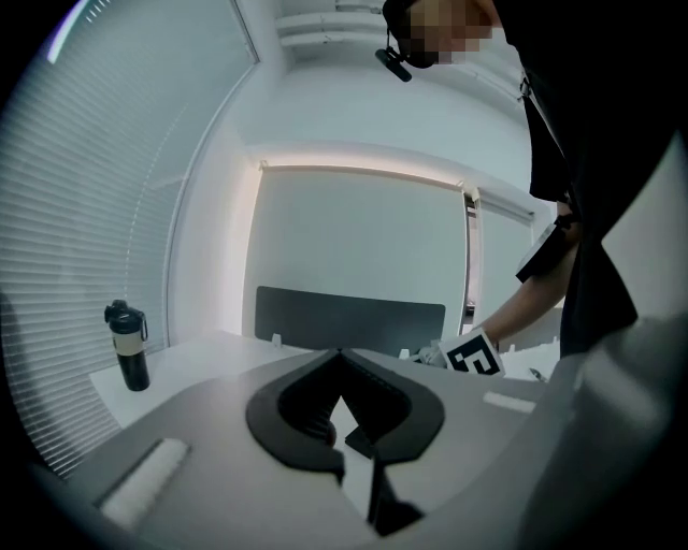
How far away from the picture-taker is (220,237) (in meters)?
0.69

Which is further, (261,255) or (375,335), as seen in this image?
(261,255)

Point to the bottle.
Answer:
[130, 344]

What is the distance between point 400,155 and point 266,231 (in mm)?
863

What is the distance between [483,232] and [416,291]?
0.68 meters

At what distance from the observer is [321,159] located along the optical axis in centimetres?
84.5

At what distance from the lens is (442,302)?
2.706ft

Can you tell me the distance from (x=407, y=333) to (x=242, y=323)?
87.5 centimetres

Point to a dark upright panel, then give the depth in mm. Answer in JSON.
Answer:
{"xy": [350, 321], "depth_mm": 620}

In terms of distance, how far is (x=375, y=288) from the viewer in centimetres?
83.2

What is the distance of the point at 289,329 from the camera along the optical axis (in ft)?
2.06

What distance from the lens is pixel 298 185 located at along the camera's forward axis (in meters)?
0.86

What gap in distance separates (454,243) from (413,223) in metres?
0.28

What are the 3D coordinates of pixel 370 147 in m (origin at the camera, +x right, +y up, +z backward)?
(0.142, 0.671, -0.728)

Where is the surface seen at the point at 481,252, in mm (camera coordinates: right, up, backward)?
(914, 138, -885)

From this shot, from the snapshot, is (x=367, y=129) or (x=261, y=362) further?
(x=367, y=129)

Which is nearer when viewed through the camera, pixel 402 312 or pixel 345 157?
pixel 402 312

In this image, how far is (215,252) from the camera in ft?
2.19

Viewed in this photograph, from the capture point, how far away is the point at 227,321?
30.20 inches
